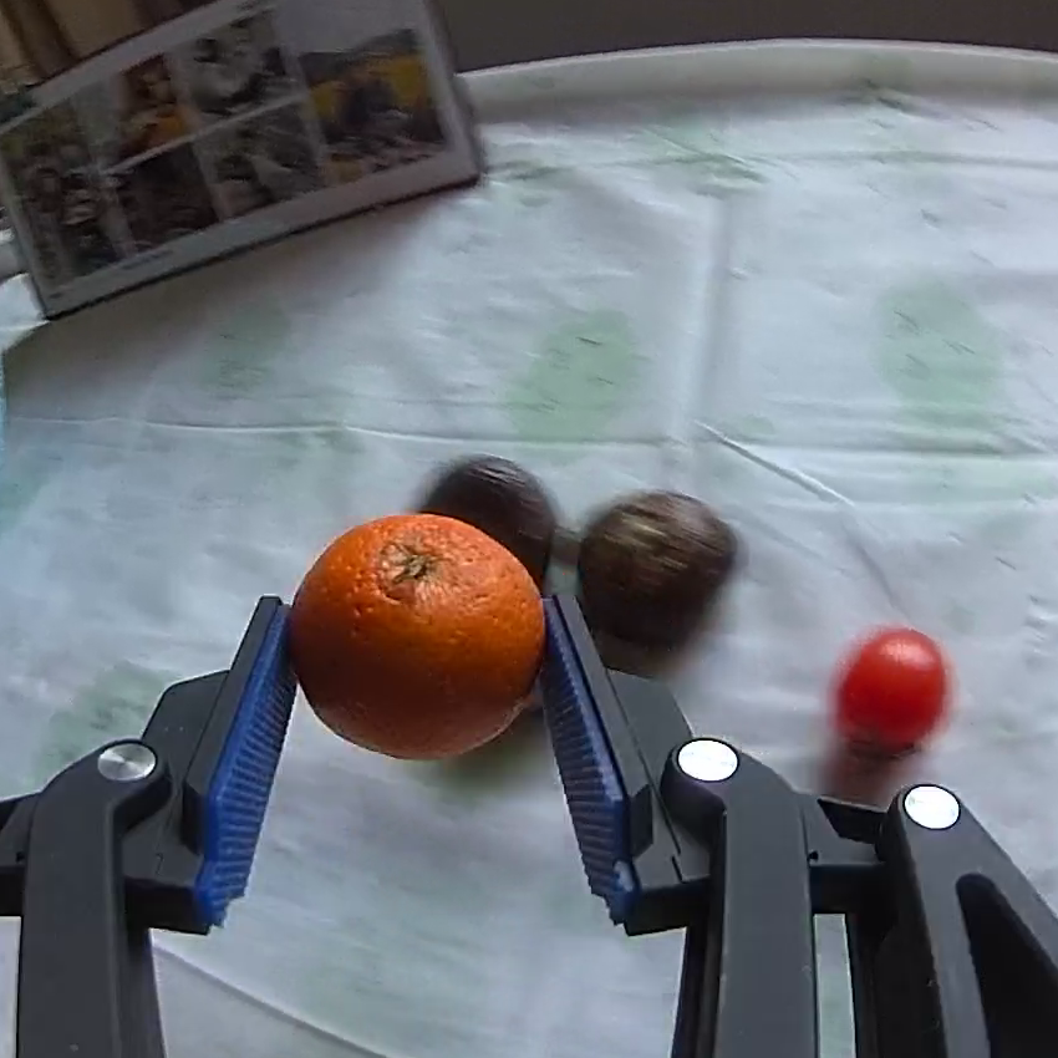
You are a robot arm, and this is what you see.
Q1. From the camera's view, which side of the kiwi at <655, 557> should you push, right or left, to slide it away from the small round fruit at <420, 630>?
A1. left

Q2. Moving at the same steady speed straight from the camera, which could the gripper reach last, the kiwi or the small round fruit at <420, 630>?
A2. the kiwi

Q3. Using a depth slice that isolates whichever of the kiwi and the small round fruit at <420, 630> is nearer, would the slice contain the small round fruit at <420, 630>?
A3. yes

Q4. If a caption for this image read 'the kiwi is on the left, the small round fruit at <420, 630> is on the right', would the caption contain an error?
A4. yes

